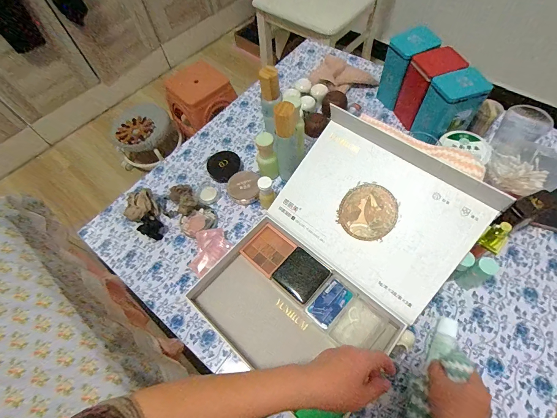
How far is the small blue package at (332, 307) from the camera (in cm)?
44.6
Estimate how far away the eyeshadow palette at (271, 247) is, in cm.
50.5
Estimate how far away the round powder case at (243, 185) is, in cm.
57.8
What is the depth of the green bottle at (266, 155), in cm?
56.3
